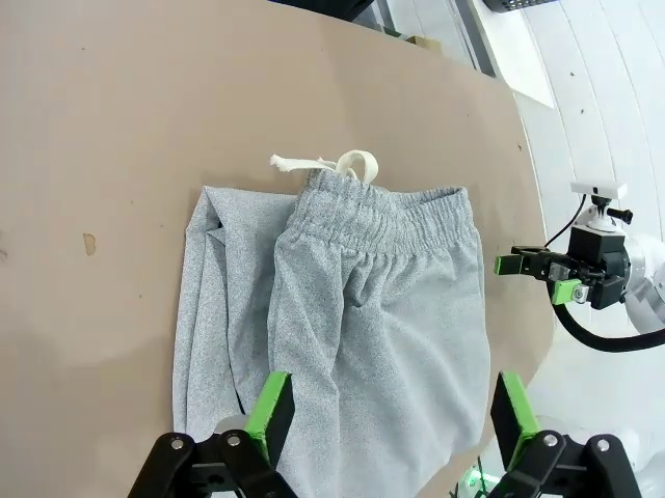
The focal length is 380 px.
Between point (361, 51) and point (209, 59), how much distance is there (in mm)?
181

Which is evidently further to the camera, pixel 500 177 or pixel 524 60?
pixel 524 60

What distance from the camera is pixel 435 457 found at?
0.32 m

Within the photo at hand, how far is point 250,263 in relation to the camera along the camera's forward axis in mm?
237

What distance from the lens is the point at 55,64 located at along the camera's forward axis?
16.3 centimetres

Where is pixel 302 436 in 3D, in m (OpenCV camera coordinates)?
(-0.019, 0.124, 0.234)

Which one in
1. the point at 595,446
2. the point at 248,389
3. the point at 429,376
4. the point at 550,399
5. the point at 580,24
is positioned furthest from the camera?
the point at 550,399

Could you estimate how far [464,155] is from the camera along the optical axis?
0.49 meters

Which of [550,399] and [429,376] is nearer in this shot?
[429,376]

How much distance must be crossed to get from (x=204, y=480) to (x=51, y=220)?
6.55 inches

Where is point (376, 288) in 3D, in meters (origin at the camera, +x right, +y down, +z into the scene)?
(0.031, 0.024, 0.256)

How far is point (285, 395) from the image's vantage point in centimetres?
12.0

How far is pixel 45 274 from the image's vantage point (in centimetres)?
16.2

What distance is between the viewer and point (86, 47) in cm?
17.7

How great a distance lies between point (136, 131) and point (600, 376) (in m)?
2.10

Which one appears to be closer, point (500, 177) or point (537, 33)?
point (500, 177)

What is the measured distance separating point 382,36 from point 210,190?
0.30m

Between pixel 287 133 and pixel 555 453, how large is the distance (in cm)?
27.1

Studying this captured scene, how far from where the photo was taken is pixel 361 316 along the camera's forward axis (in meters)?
0.26

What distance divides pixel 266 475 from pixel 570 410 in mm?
2206

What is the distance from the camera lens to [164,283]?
0.21 m

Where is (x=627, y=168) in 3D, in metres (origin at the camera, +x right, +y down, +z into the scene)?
(1.270, -0.367, 1.225)

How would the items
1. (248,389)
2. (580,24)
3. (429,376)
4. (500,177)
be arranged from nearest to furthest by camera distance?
(248,389)
(429,376)
(500,177)
(580,24)
